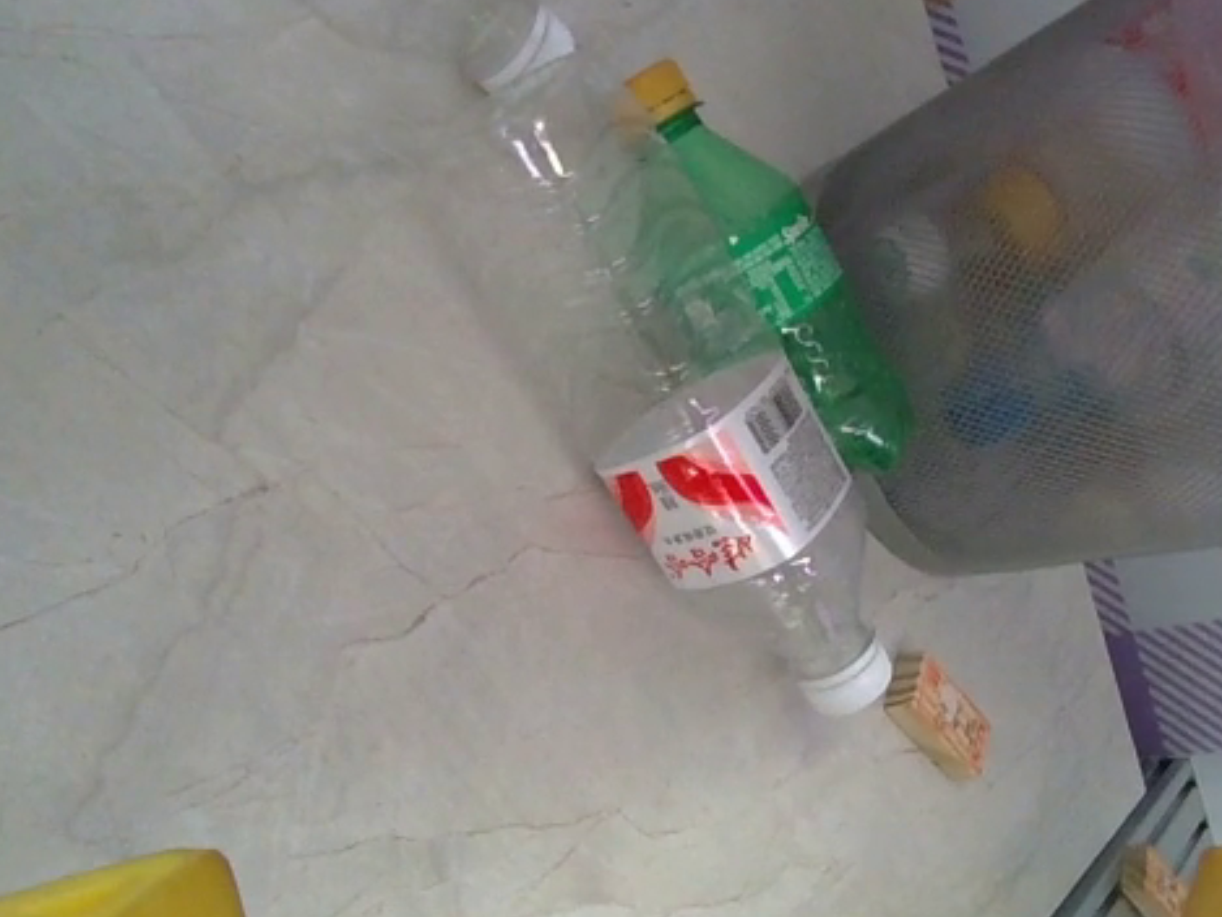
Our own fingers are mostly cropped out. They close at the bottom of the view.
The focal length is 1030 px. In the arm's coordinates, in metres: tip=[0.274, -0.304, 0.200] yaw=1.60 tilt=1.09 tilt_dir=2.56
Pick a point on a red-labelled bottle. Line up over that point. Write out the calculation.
Red-labelled bottle: pixel (720, 506)
Spot straight below the gripper: (56, 905)
Offset right in the picture ≈ 0.140 m
Offset up in the picture ≈ 0.111 m
Picture right, in the arm's axes = (cos(yaw), sin(yaw)) = (cos(1.60), sin(1.60)) = (-0.029, 1.000)
Picture up, in the arm's axes = (-sin(yaw), cos(yaw)) = (-1.000, -0.029)
Move = offset right * picture right + offset up * picture up = 0.140 * (-0.029, 1.000) + 0.111 * (-1.000, -0.029) = (-0.115, 0.137) m
Target = tip + move = (0.274, -0.304) + (-0.115, 0.137) = (0.159, -0.167) m
Distance to move = sqrt((-0.115)^2 + 0.137^2) = 0.179 m
Lined up before the move (within 0.02 m)? 0.179 >= 0.02, so no
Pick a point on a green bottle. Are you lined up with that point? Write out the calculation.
Green bottle: pixel (759, 269)
Spot straight below the gripper: (56, 905)
Offset right in the picture ≈ 0.151 m
Offset up in the picture ≈ 0.196 m
Picture right, in the arm's axes = (cos(yaw), sin(yaw)) = (cos(1.60), sin(1.60)) = (-0.029, 1.000)
Picture up, in the arm's axes = (-sin(yaw), cos(yaw)) = (-1.000, -0.029)
Move = offset right * picture right + offset up * picture up = 0.151 * (-0.029, 1.000) + 0.196 * (-1.000, -0.029) = (-0.200, 0.145) m
Target = tip + move = (0.274, -0.304) + (-0.200, 0.145) = (0.074, -0.159) m
Distance to move = sqrt((-0.200)^2 + 0.145^2) = 0.247 m
Lined up (within 0.02 m)? 0.247 >= 0.02, so no
